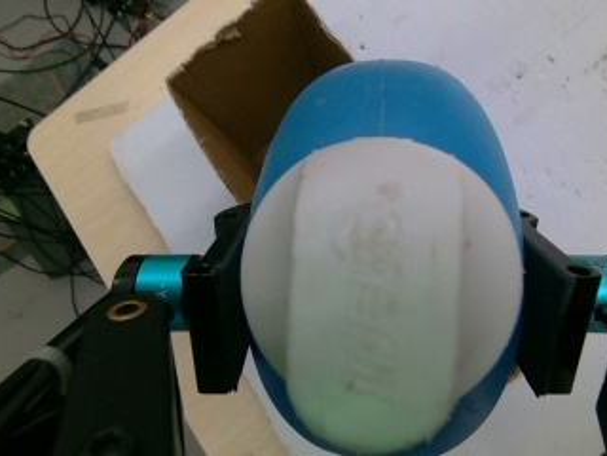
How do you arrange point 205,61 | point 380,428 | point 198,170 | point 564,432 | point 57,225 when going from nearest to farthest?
point 380,428, point 205,61, point 564,432, point 198,170, point 57,225

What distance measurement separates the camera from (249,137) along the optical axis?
361 mm

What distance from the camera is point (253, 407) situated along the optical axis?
0.400 m

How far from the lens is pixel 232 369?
8.9 cm

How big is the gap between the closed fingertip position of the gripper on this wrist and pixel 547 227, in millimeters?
302

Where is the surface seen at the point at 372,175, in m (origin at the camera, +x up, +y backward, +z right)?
(0.008, -0.064, 0.011)

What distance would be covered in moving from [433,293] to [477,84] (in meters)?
0.372

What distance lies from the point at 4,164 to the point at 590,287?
1428 mm

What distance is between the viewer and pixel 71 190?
0.480 m

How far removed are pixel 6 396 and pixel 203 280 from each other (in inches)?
1.34

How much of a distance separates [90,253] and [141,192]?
0.092m

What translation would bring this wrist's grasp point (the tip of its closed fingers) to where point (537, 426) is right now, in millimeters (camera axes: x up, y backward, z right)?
(-160, -219, 180)

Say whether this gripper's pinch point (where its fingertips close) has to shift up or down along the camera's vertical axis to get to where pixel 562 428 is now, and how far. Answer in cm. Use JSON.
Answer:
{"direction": "down", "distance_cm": 16.1}

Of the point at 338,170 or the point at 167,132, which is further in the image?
the point at 167,132

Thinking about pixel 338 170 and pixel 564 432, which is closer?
pixel 338 170

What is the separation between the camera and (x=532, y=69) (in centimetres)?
36.0

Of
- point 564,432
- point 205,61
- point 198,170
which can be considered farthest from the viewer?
point 198,170

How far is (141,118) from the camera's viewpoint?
0.453 meters

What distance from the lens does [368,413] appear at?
0.060 m

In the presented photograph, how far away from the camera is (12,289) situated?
131.7cm

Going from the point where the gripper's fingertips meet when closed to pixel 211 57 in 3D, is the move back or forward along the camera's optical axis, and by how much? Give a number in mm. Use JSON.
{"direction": "forward", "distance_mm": 152}

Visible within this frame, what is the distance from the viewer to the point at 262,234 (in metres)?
0.074

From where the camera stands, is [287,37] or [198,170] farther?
[198,170]

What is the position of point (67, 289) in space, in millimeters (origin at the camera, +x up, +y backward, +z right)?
(-184, -1275, -699)

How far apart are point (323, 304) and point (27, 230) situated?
144.8 cm

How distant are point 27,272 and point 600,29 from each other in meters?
1.495

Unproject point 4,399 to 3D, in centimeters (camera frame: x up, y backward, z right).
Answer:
(-2.6, -6.6, -4.6)
